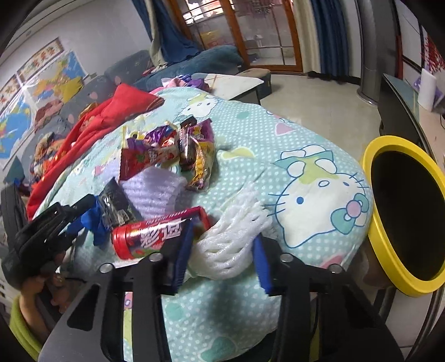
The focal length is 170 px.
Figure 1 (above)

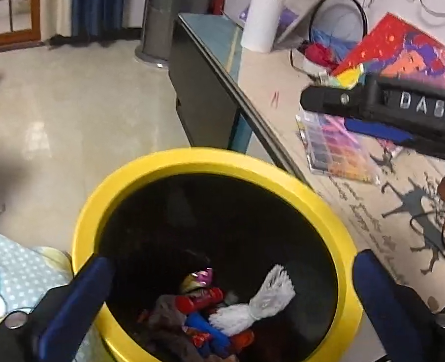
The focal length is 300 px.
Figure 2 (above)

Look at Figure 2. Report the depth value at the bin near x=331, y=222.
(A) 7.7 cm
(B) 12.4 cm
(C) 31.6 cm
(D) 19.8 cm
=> C
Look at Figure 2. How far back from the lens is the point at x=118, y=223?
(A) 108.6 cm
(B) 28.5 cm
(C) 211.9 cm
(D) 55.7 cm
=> B
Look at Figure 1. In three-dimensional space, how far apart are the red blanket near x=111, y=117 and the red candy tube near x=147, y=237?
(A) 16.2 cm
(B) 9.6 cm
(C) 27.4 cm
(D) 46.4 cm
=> D
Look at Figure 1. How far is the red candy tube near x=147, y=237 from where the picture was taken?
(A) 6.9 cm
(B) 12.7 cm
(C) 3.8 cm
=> B
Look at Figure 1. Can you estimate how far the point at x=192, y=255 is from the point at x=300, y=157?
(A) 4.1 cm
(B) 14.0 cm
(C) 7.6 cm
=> B
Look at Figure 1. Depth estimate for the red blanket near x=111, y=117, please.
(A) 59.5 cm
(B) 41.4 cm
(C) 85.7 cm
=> B
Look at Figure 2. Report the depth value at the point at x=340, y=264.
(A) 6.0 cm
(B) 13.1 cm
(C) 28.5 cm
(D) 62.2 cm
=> C
